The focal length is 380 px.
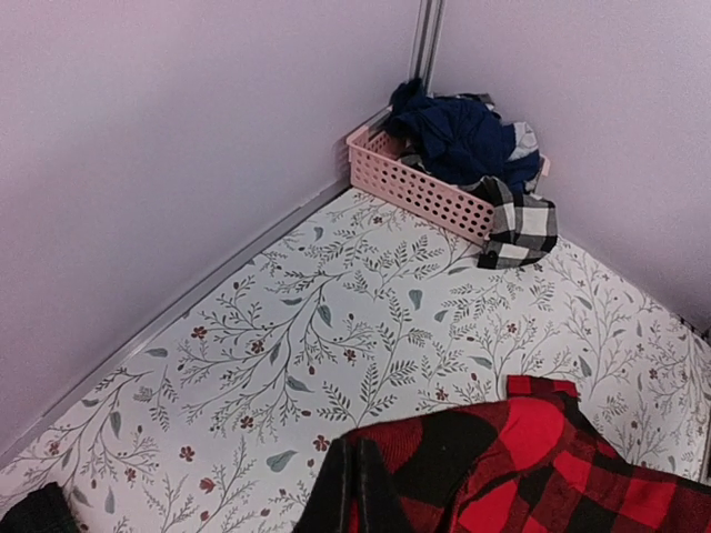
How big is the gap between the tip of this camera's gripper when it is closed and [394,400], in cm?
31.8

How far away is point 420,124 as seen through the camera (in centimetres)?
57.4

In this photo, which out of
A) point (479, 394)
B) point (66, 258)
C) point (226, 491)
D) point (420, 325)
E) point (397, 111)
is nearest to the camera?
point (66, 258)

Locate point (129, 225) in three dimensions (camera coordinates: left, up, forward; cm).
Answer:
(22.7, 3.6, 34.1)

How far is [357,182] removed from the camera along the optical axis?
1.945 feet

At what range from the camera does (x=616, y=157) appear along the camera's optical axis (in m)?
0.491

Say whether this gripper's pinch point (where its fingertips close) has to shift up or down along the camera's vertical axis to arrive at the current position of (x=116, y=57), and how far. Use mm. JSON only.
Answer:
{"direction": "up", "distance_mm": 217}

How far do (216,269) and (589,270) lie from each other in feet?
1.864

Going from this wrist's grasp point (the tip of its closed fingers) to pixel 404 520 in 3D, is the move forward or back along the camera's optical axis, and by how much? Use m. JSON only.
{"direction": "back", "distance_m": 0.036}

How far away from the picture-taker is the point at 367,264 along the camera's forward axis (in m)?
0.507

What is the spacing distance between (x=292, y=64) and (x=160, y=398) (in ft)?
1.347

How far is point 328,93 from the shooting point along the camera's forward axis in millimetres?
483

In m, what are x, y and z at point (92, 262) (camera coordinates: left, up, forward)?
(0.261, -0.001, 0.320)

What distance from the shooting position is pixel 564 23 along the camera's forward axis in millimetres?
424

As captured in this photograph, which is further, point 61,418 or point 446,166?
point 446,166

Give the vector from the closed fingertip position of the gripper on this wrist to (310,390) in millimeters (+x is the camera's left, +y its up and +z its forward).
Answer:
(45, -88, 300)

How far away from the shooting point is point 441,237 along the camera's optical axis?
55.1cm

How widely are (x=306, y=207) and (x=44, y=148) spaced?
389 millimetres

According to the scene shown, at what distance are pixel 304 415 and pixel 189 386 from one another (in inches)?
5.27

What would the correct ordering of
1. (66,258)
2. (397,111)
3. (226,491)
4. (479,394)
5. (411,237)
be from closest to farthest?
(66,258) → (226,491) → (479,394) → (411,237) → (397,111)

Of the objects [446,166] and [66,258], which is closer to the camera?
[66,258]

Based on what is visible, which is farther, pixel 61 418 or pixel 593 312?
pixel 593 312

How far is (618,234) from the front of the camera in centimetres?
55.6

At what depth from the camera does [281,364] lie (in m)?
0.409

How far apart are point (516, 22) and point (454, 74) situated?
0.155 metres

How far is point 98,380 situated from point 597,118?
2.579 ft

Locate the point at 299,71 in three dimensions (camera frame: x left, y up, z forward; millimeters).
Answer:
(63, 229, 416)
